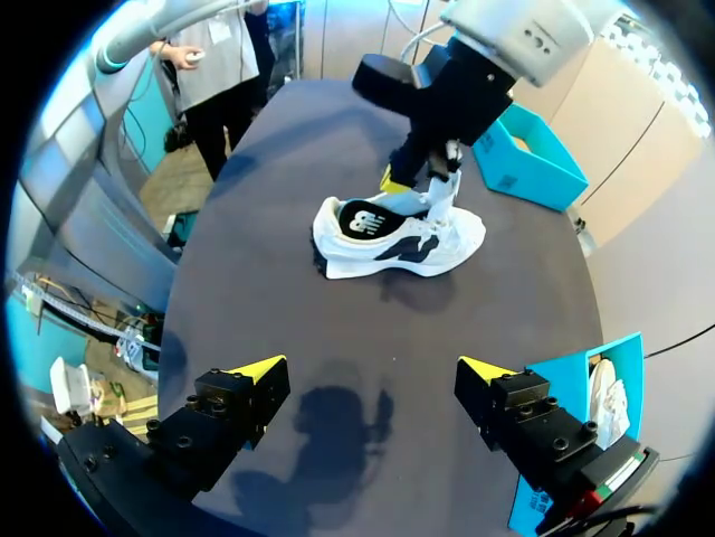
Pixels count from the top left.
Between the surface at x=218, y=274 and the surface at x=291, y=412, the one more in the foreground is the surface at x=291, y=412.
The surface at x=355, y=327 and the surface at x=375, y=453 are 7.6 inches apart.
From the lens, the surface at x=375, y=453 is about 10.3 inches away.
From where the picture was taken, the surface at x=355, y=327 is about 13.2 inches away.
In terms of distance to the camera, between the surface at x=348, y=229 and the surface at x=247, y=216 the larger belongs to the surface at x=247, y=216.
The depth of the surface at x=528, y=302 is 15.2 inches.
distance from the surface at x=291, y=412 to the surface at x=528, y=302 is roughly 18.0 inches
